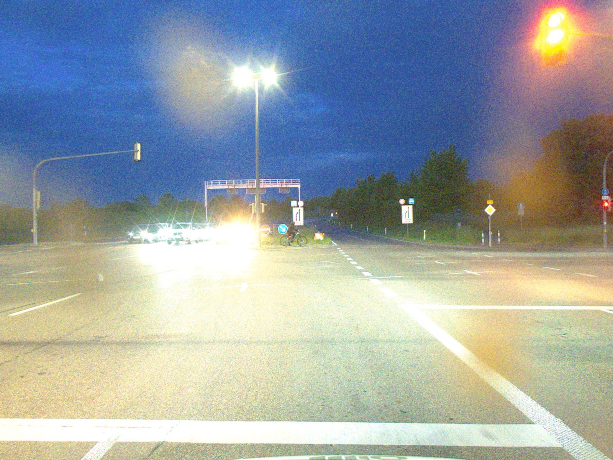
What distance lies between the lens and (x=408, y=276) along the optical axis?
1935 centimetres

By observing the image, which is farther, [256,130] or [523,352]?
[256,130]

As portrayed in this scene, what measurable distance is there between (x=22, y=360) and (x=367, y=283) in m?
10.8

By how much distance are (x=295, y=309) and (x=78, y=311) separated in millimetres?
3838

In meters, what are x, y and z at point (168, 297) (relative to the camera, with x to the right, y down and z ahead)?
(-2.96, 1.38, 13.34)

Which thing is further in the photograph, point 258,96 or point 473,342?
point 258,96

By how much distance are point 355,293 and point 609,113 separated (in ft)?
167

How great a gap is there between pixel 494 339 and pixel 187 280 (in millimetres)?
10964

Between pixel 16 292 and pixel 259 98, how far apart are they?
98.8ft

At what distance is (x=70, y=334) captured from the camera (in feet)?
28.6

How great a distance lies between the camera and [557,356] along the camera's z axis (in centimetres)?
737

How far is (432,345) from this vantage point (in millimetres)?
8069

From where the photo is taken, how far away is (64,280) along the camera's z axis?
1764 centimetres

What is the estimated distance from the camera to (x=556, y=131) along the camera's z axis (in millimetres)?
55075

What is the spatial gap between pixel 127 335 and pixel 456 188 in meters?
62.4

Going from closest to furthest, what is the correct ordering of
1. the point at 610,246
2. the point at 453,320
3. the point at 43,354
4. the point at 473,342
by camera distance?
1. the point at 43,354
2. the point at 473,342
3. the point at 453,320
4. the point at 610,246

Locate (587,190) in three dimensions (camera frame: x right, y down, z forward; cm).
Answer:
(2528, -336, 5489)

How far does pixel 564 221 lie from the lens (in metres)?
57.3

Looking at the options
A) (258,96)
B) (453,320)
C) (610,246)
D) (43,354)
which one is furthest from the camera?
(258,96)

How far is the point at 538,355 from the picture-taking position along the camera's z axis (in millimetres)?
7416

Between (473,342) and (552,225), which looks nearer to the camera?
(473,342)

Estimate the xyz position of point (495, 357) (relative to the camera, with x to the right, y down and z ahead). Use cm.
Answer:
(227, 146, 736)

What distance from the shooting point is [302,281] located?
684 inches
